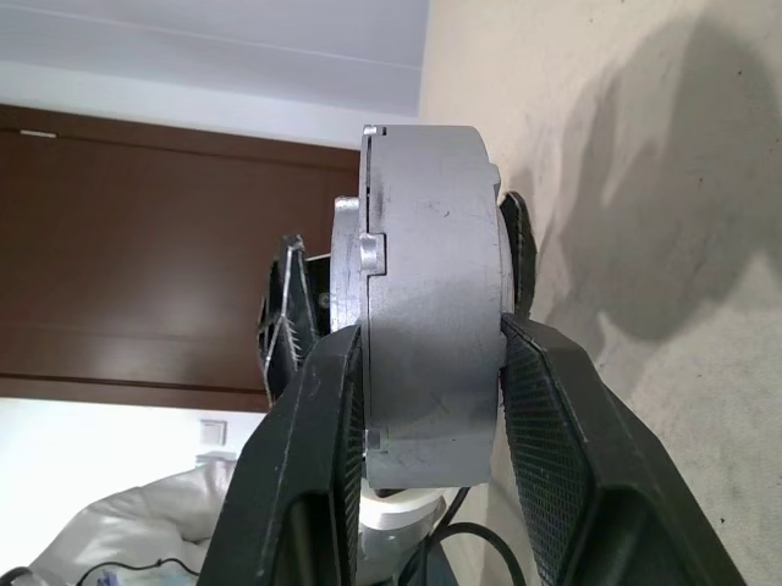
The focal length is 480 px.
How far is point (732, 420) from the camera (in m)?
0.124
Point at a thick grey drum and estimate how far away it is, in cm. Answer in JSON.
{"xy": [427, 304], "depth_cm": 9.1}
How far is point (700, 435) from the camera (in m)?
0.135
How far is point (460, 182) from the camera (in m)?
0.100
